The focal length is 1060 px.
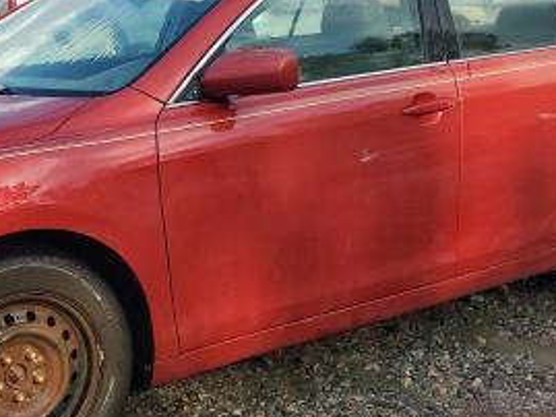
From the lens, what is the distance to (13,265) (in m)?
2.87

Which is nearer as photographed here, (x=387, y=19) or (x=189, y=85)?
(x=189, y=85)

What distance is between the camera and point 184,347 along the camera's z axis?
3.25 meters

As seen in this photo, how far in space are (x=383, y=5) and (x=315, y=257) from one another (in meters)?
1.01

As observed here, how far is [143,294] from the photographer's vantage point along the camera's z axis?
10.3 feet

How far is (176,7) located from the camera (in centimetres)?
356

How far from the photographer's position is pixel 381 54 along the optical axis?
12.4 ft

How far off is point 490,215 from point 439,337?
23.5 inches

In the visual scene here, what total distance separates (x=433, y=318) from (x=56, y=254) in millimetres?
2037

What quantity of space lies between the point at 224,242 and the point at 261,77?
1.70ft

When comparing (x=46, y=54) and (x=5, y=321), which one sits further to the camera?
(x=46, y=54)

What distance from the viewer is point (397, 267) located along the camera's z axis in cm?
375

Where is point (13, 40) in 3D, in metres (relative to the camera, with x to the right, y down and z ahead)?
(-1.01, -0.65, 4.00)

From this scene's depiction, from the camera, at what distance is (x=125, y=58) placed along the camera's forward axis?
11.2 ft

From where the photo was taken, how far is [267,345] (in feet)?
11.4

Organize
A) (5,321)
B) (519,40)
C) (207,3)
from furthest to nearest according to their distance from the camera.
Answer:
(519,40) → (207,3) → (5,321)

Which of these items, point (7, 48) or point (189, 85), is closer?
point (189, 85)

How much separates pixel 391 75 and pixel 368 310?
82 centimetres

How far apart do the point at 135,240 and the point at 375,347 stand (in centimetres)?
147

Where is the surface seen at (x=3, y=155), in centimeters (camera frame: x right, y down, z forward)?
(-76, -15, 287)

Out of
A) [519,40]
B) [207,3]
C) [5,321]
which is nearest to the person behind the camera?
[5,321]

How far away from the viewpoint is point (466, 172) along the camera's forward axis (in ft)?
12.8

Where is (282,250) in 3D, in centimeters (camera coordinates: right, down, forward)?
(1, 13, 340)
